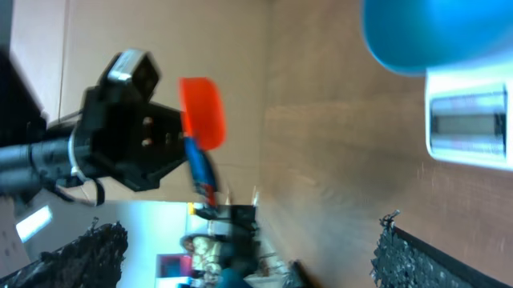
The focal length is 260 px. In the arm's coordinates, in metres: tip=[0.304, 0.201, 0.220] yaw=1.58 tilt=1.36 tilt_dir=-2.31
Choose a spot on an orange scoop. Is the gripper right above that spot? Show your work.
Orange scoop: pixel (203, 124)
Going straight down, the gripper lands: right of the picture
Offset right in the picture ≈ -0.084 m
Offset up in the picture ≈ 0.074 m
Picture right, in the arm's axes = (cos(yaw), sin(yaw)) = (cos(1.58), sin(1.58)) = (-0.009, 1.000)
Picture up, in the arm's axes = (-sin(yaw), cos(yaw)) = (-1.000, -0.009)
Move = offset right × picture right + offset up × picture up = -0.084 × (-0.009, 1.000) + 0.074 × (-1.000, -0.009) = (-0.073, -0.085) m
Goal = tip + move = (0.304, 0.201) + (-0.073, -0.085) = (0.231, 0.116) m
Distance to move = √((-0.073)² + (-0.085)²) = 0.112 m
Lined up (within 0.02 m)? 0.112 ≥ 0.02, so no
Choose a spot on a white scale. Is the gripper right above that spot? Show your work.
White scale: pixel (469, 86)
Going straight down, the gripper lands: right of the picture
Offset right in the picture ≈ -0.045 m
Offset up in the picture ≈ 0.120 m
Picture right, in the arm's axes = (cos(yaw), sin(yaw)) = (cos(1.58), sin(1.58)) = (-0.009, 1.000)
Picture up, in the arm's axes = (-sin(yaw), cos(yaw)) = (-1.000, -0.009)
Move = offset right × picture right + offset up × picture up = -0.045 × (-0.009, 1.000) + 0.120 × (-1.000, -0.009) = (-0.120, -0.046) m
Goal = tip + move = (0.304, 0.201) + (-0.120, -0.046) = (0.184, 0.155) m
Distance to move = √((-0.120)² + (-0.046)²) = 0.129 m
Lined up (within 0.02 m)? 0.129 ≥ 0.02, so no
